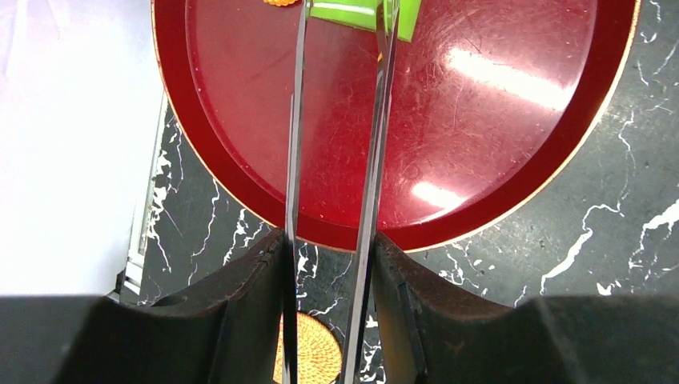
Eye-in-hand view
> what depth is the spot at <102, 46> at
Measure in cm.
26.8cm.
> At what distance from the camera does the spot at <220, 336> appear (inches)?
2.4in.
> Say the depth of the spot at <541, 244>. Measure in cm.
26.0cm.
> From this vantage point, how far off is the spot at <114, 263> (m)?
0.408m.
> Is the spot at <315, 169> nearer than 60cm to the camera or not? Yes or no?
Yes.
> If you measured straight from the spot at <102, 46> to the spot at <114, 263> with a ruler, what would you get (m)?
0.255m.
